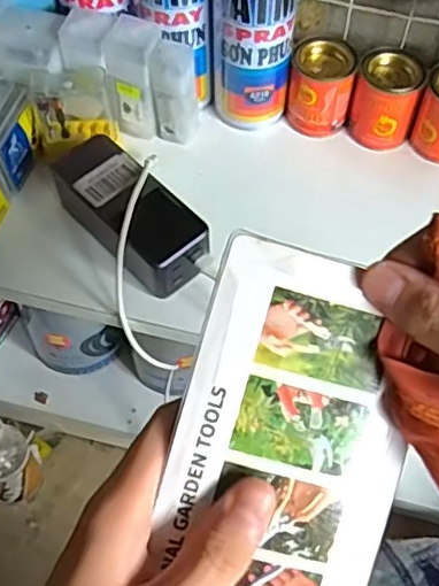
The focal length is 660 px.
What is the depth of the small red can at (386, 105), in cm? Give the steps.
Edge pixels: (397, 48), (376, 150)
Actual span ≈ 9.0 cm
Apparent span = √((397 - 376)² + (150 - 48)²) = 104 px
Distance = focal length × actual span / apparent span = 660 × 9.0 / 104 = 57.1 cm
